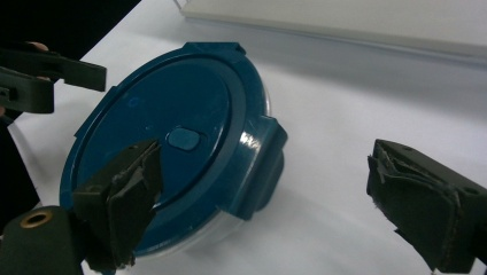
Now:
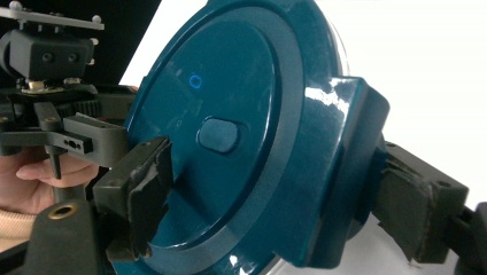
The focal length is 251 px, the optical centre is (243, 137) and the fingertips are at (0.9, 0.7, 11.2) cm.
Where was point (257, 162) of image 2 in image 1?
[210, 158]
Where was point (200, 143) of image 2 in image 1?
[168, 143]
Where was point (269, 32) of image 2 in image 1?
[227, 81]
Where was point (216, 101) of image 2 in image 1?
[185, 117]
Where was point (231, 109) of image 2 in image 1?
[196, 123]
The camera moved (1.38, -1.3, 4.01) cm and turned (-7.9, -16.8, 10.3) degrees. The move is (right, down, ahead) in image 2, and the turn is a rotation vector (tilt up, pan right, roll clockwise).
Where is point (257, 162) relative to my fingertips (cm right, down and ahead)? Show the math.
In image 1: (210, 158)
Lens distortion: small
Without the rotation = (210, 158) rotated by (7.9, 16.8, -10.3) degrees = (285, 122)
Disparity in y = 122 - 162 = -40 px
Pixels from centre = 122 - 137 = -15 px
Depth = (focal length · move down - pixels from centre · move ahead) / disparity = (251 · (-1.3) - (-15) · 4.01) / (-40) = (-326.3 - (-60.15)) / (-40) = -266.15 / (-40) = 6.7 cm
Right of the camera = (x - centre x) · depth / focal length = (257 - 243) · 6.7 / 251 = 0.4 cm
Down from the camera = (y - centre y) · depth / focal length = (162 - 137) · 6.7 / 251 = 0.7 cm
From the fingertips = (right, down, depth) - fingertips = (0.4, 0.7, 6.7) - (0.9, 0.7, 11.2) = (-0.5, 0.0, -4.5) cm
Would closing now pinch that exact spot? maybe
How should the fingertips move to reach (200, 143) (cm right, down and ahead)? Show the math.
In image 1: (168, 143)
Lens distortion: small
Without the rotation = (168, 143) rotated by (7.9, 16.8, -10.3) degrees = (242, 115)
Disparity in x = 242 - 200 = 42 px
Pixels from centre = 242 - 243 = -1 px
Depth = (focal length · move right - pixels from centre · move ahead) / disparity = (251 · 1.38 - (-1) · 4.01) / 42 = (346.38 - (-4.01)) / 42 = 350.39 / 42 = 8.3 cm
Right of the camera = (x - centre x) · depth / focal length = (200 - 243) · 8.3 / 251 = -1.4 cm
Down from the camera = (y - centre y) · depth / focal length = (143 - 137) · 8.3 / 251 = 0.2 cm
From the fingertips = (right, down, depth) - fingertips = (-1.4, 0.2, 8.3) - (0.9, 0.7, 11.2) = (-2.3, -0.5, -2.9) cm
Would closing now pinch that exact spot? maybe
